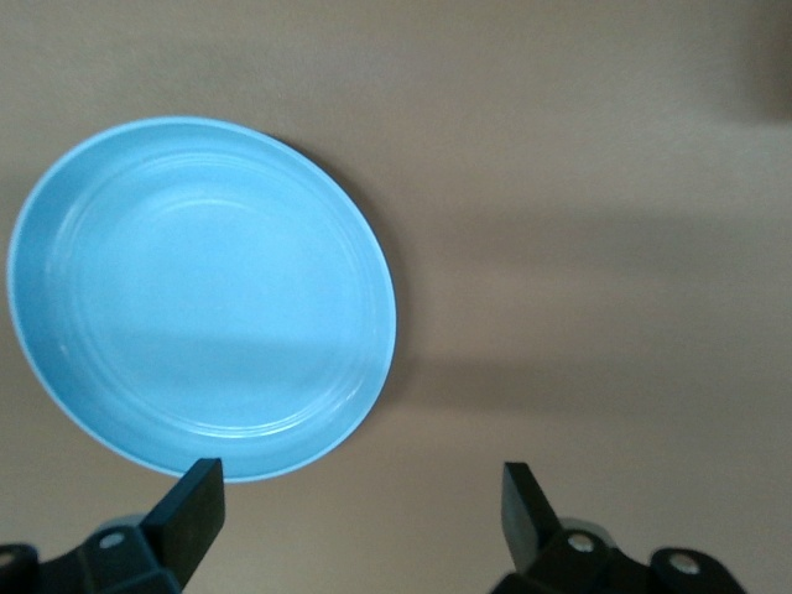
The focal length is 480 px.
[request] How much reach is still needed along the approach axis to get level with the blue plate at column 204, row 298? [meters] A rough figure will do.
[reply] 0.11 metres.
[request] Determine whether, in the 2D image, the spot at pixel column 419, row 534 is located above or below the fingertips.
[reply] Below.
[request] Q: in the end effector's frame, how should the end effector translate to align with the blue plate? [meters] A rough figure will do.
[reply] Left by 0.10 metres, up by 0.05 metres.
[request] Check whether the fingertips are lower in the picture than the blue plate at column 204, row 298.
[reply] Yes.
